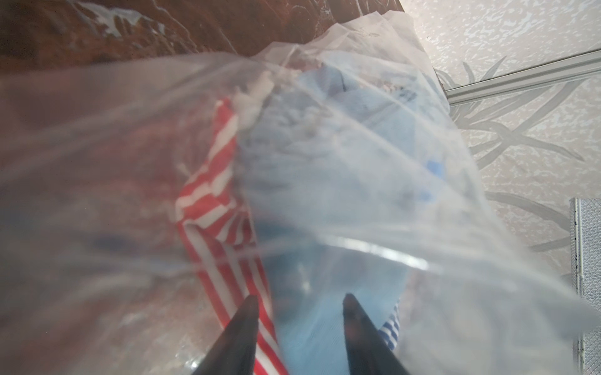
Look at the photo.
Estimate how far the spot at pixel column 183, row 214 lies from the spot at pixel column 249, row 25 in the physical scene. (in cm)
11.8cm
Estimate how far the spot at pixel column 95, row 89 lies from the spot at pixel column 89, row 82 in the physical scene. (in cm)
0.3cm
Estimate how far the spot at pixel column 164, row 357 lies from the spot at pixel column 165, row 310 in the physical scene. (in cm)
2.1cm
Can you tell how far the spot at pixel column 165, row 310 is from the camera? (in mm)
103mm
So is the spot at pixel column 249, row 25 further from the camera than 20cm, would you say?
no
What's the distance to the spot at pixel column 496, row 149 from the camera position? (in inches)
20.4in
